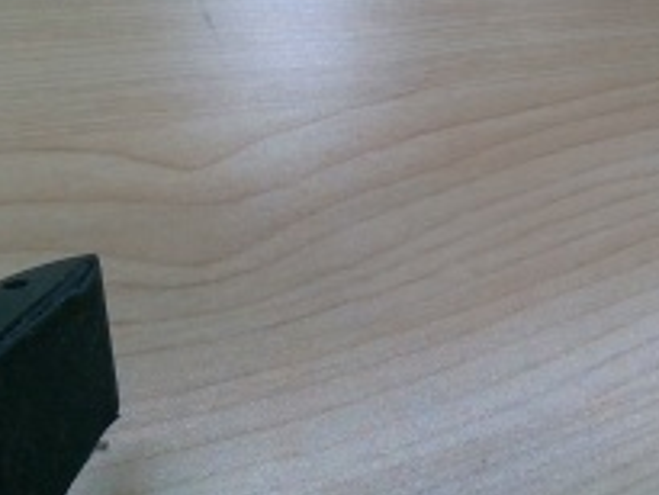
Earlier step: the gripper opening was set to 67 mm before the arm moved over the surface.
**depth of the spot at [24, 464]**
7.2 centimetres

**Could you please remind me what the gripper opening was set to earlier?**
67 mm

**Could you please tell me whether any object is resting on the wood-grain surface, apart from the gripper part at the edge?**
No, there is no clear object resting on the wood-grain surface.

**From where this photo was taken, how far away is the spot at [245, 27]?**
18.1 centimetres

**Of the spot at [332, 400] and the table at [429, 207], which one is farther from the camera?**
the table at [429, 207]

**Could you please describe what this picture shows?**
The picture shows a close, slightly blurry view of a light wood-grain surface, with a black angular part, probably the gripper's, at the lower left edge.

